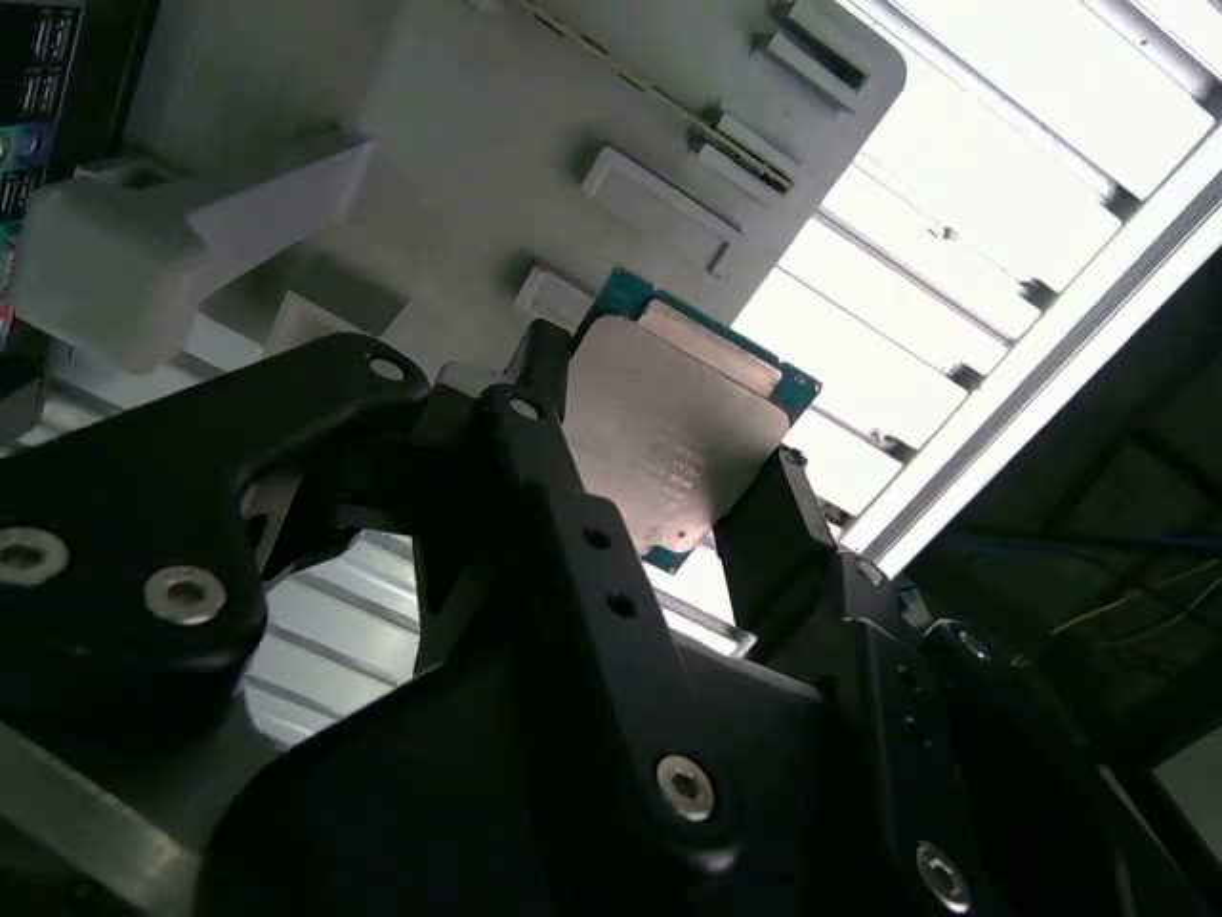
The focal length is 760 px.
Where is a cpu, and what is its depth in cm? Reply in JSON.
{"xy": [680, 405], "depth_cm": 13.9}
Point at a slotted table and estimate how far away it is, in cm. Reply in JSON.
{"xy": [995, 232], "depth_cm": 27.6}
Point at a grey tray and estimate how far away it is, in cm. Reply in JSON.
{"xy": [478, 115], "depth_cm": 25.3}
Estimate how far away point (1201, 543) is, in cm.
122.2
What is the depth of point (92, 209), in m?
0.138
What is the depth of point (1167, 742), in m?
1.172
